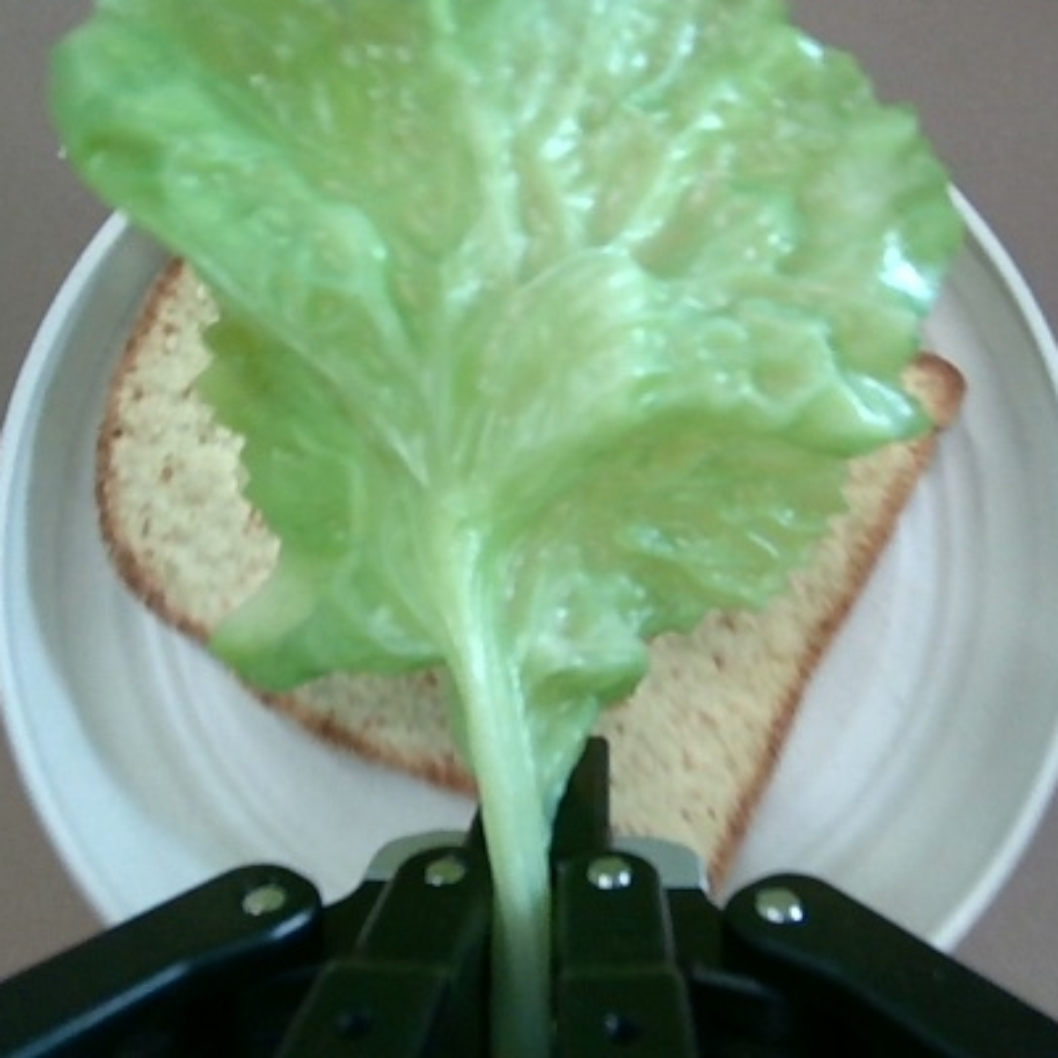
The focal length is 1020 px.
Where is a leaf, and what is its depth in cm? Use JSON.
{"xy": [515, 270], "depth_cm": 12.7}
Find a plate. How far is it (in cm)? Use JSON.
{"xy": [1001, 666], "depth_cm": 19.2}
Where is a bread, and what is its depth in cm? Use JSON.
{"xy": [766, 692], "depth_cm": 18.5}
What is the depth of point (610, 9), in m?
0.14
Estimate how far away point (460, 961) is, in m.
0.10
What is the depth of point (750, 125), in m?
0.14
